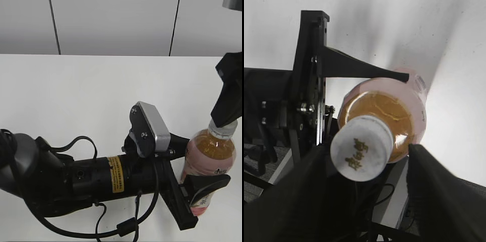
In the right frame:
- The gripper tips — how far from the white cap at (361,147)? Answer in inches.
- 0.3 inches in a straight line.
